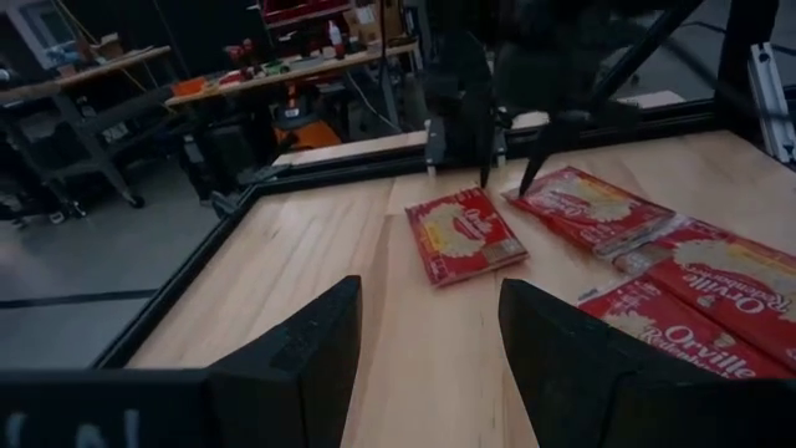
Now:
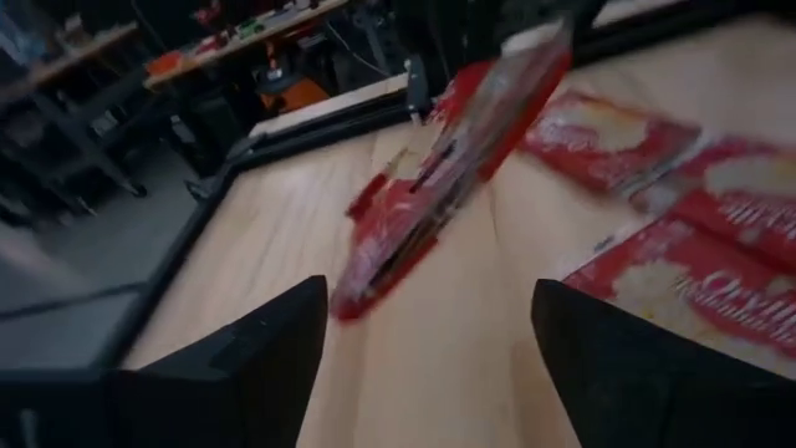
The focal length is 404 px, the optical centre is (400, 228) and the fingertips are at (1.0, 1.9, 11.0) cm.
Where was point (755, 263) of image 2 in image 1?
[709, 322]
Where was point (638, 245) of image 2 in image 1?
[616, 298]
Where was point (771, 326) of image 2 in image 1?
[717, 371]
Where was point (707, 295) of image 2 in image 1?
[668, 343]
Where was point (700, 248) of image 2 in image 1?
[666, 306]
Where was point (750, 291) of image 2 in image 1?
[702, 343]
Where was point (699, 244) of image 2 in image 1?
[665, 303]
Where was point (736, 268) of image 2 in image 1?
[693, 324]
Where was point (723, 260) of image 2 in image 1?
[683, 317]
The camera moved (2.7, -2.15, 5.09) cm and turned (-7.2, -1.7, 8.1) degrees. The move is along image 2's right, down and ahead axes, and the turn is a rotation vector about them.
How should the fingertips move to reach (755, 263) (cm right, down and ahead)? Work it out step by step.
Match in image 1: (709, 322)
Lens distortion: small
With the camera's turn undone = (709, 322) rotated by (7.2, 1.7, -8.1) degrees = (731, 226)
Parallax in y = 226 − 263 = -37 px
Pixels from centre = 226 − 228 = -2 px
Depth = (focal length × move down − pixels from centre × move ahead) ÷ parallax = (404 × (-2.15) − (-2) × 5.09) ÷ (-37) = (-868.6 − (-10.18)) ÷ (-37) = -858.42 ÷ (-37) = 23.2 cm
Right of the camera ≈ 20.7 cm
Down from the camera ≈ 2.0 cm
From the fingertips = (right, down, depth) − fingertips = (20.7, 2.0, 23.2) − (1.0, 1.9, 11.0) = (19.7, 0.1, 12.2) cm
If I closed now, would that point be between the fingertips? no
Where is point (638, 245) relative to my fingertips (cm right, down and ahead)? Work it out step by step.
Match in image 1: (616, 298)
Lens distortion: small
With the camera's turn undone = (616, 298) rotated by (7.2, 1.7, -8.1) degrees = (634, 215)
Parallax in y = 215 − 245 = -30 px
Pixels from centre = 215 − 228 = -13 px
Depth = (focal length × move down − pixels from centre × move ahead) ÷ parallax = (404 × (-2.15) − (-13) × 5.09) ÷ (-30) = (-868.6 − (-66.17)) ÷ (-30) = -802.43 ÷ (-30) = 26.7 cm
Right of the camera = (x − centre x) × depth ÷ focal length = (638 − 400) × 26.7 ÷ 404 = 15.7 cm
Down from the camera = (y − centre y) × depth ÷ focal length = (245 − 228) × 26.7 ÷ 404 = 1.1 cm
From the fingertips = (right, down, depth) − fingertips = (15.7, 1.1, 26.7) − (1.0, 1.9, 11.0) = (14.7, -0.8, 15.7) cm
If I closed now, would that point be between the fingertips? no
